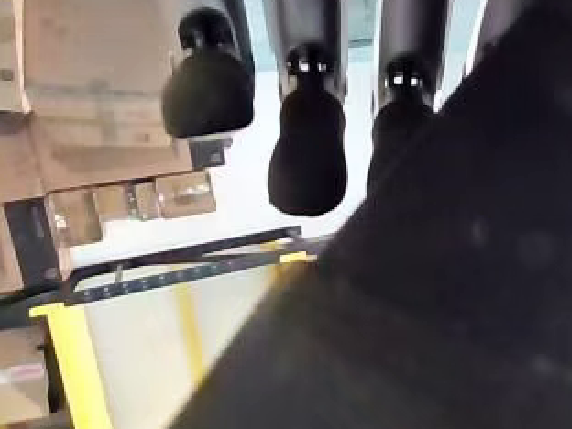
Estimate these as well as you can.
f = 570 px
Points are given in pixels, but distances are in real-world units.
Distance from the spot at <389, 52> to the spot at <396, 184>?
7 cm
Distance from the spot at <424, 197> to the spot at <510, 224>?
1 cm
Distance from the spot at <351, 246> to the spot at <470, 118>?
2 cm
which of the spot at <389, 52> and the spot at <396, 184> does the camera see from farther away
the spot at <389, 52>
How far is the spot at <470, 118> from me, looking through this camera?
7 cm
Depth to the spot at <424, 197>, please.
7 cm
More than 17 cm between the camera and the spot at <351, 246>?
nope
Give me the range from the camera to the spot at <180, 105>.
13 cm
